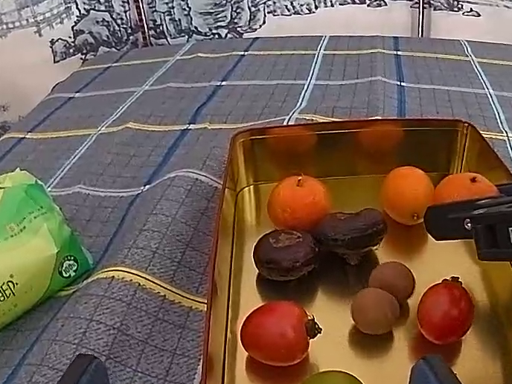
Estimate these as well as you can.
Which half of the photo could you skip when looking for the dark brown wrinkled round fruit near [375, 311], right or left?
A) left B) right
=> A
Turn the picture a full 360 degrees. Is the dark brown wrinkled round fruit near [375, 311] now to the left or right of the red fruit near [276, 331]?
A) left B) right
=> B
